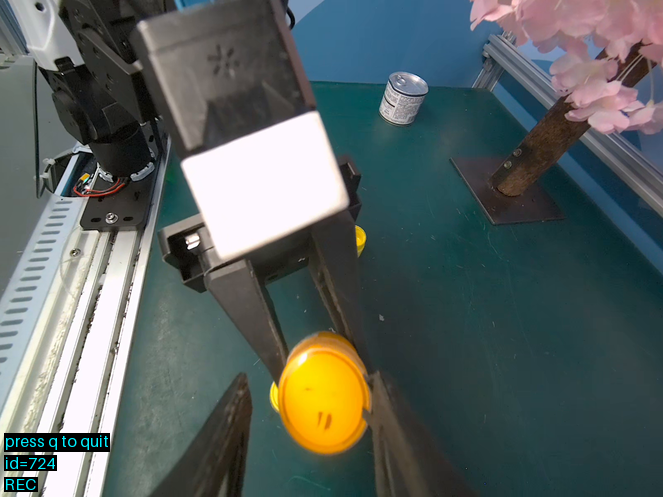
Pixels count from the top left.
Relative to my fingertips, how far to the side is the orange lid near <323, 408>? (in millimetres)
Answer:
right by 6 millimetres
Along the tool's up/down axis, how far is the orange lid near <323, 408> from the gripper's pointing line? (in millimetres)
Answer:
down by 9 millimetres
